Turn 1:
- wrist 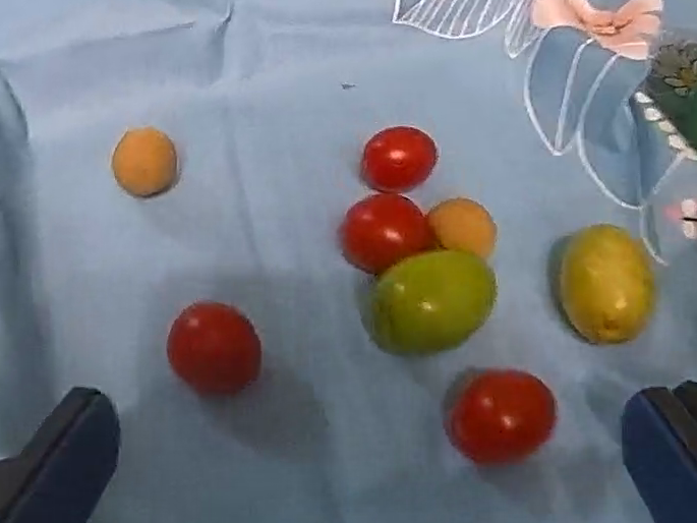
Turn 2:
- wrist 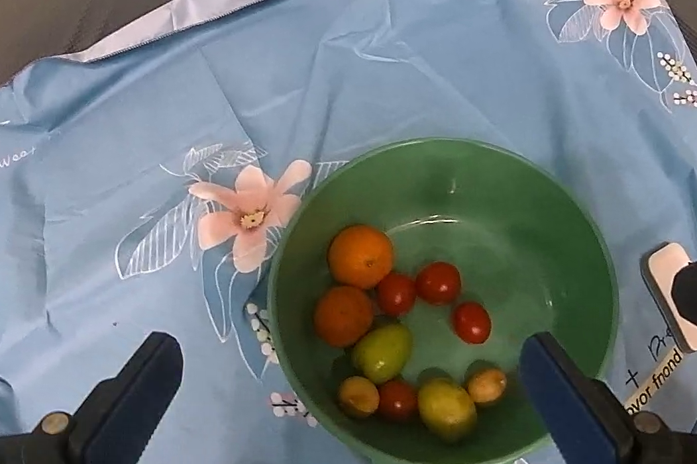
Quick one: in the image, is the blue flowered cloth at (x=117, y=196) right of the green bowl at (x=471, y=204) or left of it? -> left
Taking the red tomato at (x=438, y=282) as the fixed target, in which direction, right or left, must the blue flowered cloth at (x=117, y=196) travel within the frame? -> right
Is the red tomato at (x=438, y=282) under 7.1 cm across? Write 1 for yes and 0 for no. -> 1
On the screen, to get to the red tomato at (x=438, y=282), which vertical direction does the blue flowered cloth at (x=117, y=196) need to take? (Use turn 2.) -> down
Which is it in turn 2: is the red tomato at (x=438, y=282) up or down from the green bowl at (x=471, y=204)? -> down
